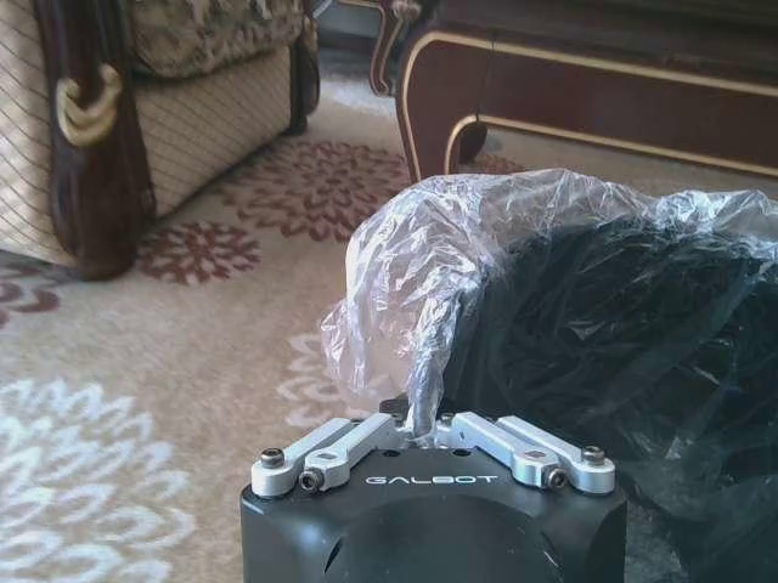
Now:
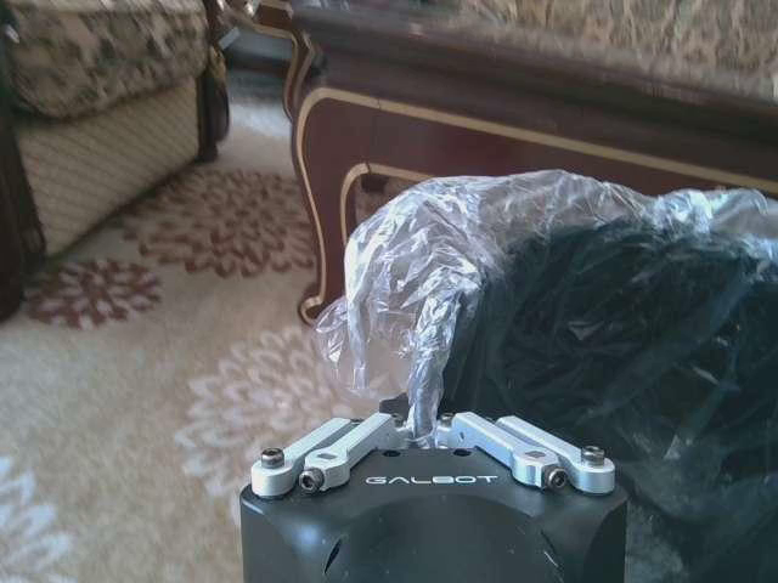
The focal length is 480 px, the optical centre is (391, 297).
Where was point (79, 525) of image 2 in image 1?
[193, 464]
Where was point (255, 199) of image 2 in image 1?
[345, 168]
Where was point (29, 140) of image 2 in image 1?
[145, 101]
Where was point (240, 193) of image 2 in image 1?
[330, 163]
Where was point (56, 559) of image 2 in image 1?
[175, 493]
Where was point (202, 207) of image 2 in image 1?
[294, 175]
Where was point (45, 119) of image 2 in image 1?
[159, 81]
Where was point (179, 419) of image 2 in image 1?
[281, 373]
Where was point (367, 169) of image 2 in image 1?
[475, 119]
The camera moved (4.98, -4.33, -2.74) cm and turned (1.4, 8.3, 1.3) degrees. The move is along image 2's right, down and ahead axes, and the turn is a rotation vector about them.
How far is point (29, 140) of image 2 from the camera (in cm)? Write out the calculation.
In image 1: (145, 101)
Lens distortion: small
Without the rotation = (145, 101) rotated by (-1.4, -8.3, -1.3) degrees = (48, 104)
Disparity in y = 104 - 140 = -36 px
Pixels from centre = 104 - 297 = -193 px
Depth = (focal length · move down - pixels from centre · move ahead) / disparity = (480 · (-4.33) - (-193) · (-2.74)) / (-36) = (-2078.4 - 528.82) / (-36) = -2607.22 / (-36) = 72.4 cm
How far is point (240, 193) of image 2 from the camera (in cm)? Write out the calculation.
In image 1: (330, 163)
Lens distortion: small
Without the rotation = (330, 163) rotated by (-1.4, -8.3, -1.3) degrees = (255, 174)
Disparity in y = 174 - 193 = -19 px
Pixels from centre = 174 - 297 = -123 px
Depth = (focal length · move down - pixels from centre · move ahead) / disparity = (480 · (-4.33) - (-123) · (-2.74)) / (-19) = (-2078.4 - 337.02) / (-19) = -2415.42 / (-19) = 127.1 cm
